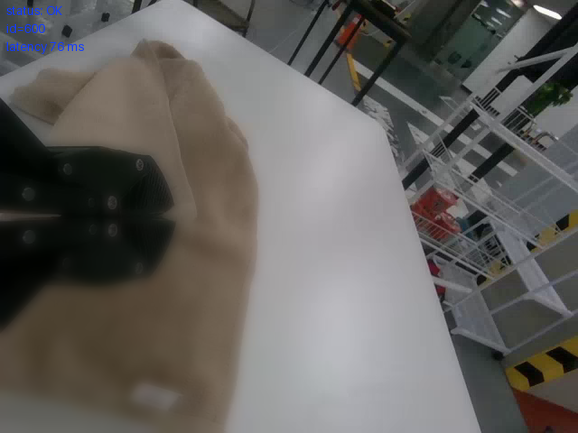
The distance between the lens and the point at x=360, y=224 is 21 inches.
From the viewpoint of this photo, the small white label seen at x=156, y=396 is 9 inches away.
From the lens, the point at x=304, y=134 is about 26 inches away.
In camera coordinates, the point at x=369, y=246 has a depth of 20 inches.
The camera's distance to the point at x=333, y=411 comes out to 12 inches.
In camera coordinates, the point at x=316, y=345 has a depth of 13 inches.
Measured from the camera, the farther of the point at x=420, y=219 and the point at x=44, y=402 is the point at x=420, y=219.
